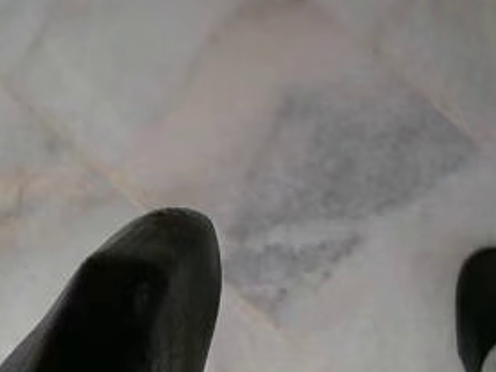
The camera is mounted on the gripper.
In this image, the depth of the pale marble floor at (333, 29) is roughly 66.6 centimeters.
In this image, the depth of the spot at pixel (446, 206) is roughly 64.0 centimeters.
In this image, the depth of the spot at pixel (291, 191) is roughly 67.4 centimeters.
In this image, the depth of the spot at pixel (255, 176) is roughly 68.3 centimeters.
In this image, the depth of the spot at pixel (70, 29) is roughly 73.0 centimeters.
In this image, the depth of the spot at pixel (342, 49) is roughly 66.4 centimeters.
